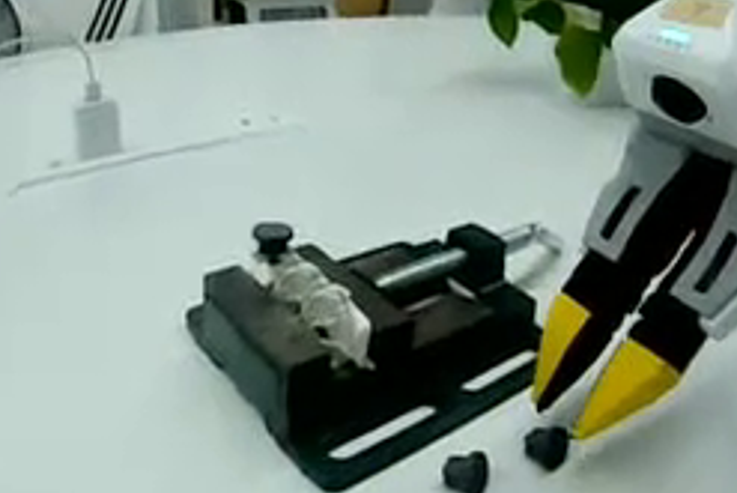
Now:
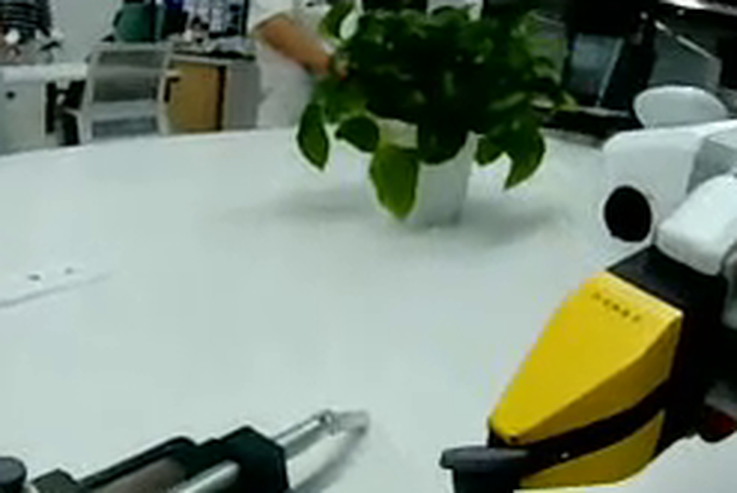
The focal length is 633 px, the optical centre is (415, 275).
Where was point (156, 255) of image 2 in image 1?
[358, 111]
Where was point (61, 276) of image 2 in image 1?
[269, 124]
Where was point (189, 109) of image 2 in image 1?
[356, 0]
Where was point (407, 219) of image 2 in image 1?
[588, 96]
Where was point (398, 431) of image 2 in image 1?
hidden
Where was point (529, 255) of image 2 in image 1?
hidden
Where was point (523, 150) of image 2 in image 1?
hidden
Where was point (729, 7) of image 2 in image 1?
out of view
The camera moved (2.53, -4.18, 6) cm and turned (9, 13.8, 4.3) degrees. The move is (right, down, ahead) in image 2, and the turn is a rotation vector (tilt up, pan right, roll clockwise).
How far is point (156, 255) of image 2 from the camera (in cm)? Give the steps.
Same point in image 1: (358, 111)
Lens distortion: too large to triangulate
Depth: about 58.5 cm
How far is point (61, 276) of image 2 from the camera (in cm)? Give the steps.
Same point in image 1: (269, 124)
Lens distortion: too large to triangulate
Depth: about 50.5 cm
